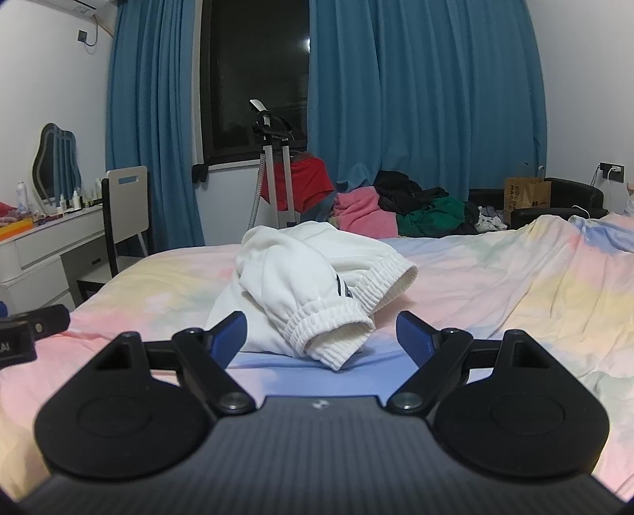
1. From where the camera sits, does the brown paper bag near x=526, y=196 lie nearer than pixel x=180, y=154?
yes
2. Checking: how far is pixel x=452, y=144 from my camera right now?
1.48 m
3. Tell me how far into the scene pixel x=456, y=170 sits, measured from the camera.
1.52 m
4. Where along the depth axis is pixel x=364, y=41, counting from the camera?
1.35 m
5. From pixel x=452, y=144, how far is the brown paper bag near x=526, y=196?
0.52 m
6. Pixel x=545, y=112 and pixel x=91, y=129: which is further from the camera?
pixel x=91, y=129
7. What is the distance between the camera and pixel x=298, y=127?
1.72 m
